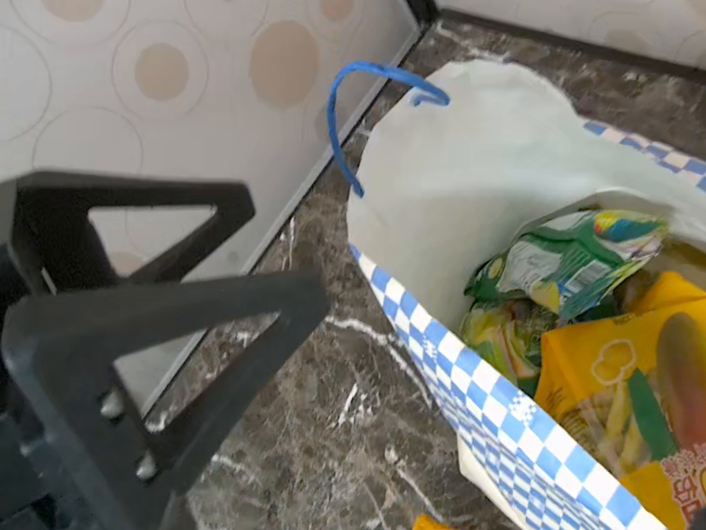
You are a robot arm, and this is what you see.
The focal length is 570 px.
The real-world distance between the spot at pixel column 425, row 228 and the spot at pixel column 339, row 390 is approximately 26.2 cm.
From the spot at pixel column 256, row 363 to the spot at pixel column 627, row 85 it is 56.9 cm.
Looking through the camera, the spot at pixel column 256, row 363 is about 18.1 cm away.
From the viewpoint of this photo, the spot at pixel column 114, row 479 is 15.8 cm away.
The camera sees the spot at pixel column 61, row 61 at a depth of 59.6 cm.
Between the spot at pixel column 627, row 85 and the spot at pixel column 422, row 252, the one more in the foreground is the spot at pixel column 422, row 252.
The distance from the camera to the spot at pixel column 425, row 228 is 41.7 cm.
